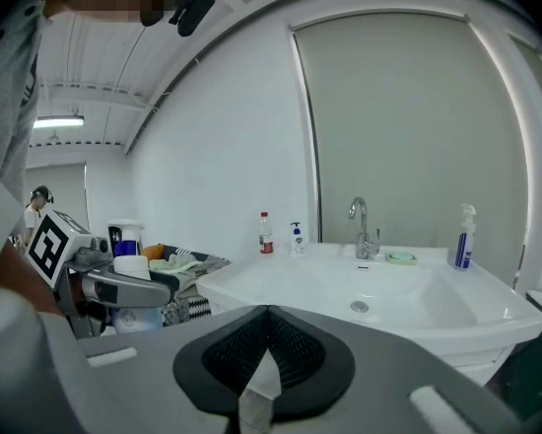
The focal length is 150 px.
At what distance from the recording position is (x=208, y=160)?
1.10 metres

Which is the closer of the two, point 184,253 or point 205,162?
point 205,162

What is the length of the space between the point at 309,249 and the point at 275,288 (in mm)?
366

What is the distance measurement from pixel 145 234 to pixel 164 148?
5.497 ft

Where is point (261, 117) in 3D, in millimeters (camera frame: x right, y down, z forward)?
(-55, -608, 830)

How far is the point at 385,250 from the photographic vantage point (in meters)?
0.54

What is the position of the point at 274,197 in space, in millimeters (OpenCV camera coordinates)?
(19, -108, 834)

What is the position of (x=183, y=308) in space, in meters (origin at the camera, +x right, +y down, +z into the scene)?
(-0.476, 0.490, 0.652)

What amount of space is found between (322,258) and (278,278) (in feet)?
0.87

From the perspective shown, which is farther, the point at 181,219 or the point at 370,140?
the point at 181,219

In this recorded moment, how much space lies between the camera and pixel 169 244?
5.423 feet

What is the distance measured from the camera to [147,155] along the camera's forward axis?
6.223 ft

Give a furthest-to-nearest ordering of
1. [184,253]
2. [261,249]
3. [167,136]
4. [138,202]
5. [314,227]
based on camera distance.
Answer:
[138,202] → [167,136] → [184,253] → [314,227] → [261,249]

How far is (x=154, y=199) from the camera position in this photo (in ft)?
5.90

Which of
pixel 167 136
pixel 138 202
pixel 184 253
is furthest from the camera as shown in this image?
pixel 138 202

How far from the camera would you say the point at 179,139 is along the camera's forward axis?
4.331 ft

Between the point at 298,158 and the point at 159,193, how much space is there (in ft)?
6.09

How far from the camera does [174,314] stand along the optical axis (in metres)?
0.60

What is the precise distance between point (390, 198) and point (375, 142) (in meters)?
0.32

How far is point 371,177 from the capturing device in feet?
2.39

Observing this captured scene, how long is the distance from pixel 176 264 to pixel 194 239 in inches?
11.78

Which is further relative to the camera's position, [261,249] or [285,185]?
[285,185]

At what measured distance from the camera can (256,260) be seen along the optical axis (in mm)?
633
